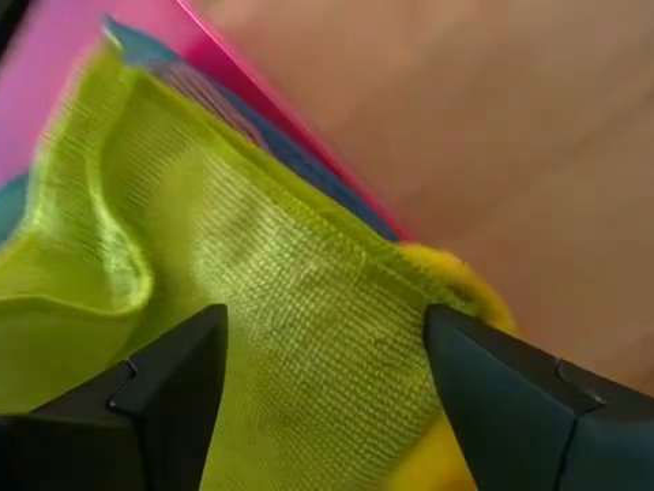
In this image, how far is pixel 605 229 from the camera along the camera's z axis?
0.170 metres

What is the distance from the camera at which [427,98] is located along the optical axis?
0.619ft

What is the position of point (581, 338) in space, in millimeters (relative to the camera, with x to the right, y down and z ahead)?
(96, 36, 174)

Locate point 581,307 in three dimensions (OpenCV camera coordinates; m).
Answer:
(0.096, 0.024, 0.173)

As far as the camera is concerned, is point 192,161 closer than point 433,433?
No

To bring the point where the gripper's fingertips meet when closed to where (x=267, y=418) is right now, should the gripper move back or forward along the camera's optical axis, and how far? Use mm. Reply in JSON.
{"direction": "forward", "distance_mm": 21}

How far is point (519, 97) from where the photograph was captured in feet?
0.581

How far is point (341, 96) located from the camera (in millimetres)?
200

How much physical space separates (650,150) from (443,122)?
0.237ft

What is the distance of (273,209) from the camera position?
129 millimetres

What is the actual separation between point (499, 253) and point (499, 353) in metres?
0.111

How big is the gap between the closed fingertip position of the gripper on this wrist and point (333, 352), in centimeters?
1.6

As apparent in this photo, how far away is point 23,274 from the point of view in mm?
150

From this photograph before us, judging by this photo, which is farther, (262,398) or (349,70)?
(349,70)

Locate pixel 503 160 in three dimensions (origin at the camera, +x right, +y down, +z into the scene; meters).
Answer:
(0.069, -0.034, 0.180)

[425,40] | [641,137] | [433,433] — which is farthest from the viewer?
[425,40]

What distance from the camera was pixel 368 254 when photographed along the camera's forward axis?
0.120 metres

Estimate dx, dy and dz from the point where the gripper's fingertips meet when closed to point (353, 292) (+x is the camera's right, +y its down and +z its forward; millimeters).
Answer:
(5, -7, 11)

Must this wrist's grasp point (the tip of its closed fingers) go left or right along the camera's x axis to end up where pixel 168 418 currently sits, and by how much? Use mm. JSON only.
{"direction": "left", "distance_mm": 26}

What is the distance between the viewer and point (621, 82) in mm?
166

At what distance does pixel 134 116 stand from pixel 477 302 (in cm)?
12.8

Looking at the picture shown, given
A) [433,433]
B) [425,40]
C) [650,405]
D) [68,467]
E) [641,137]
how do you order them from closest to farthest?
[68,467] < [650,405] < [433,433] < [641,137] < [425,40]

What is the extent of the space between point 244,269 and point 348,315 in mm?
34

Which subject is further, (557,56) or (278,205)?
(557,56)

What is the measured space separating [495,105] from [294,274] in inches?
4.46

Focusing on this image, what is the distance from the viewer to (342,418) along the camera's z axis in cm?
12.2

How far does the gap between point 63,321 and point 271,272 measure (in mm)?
73
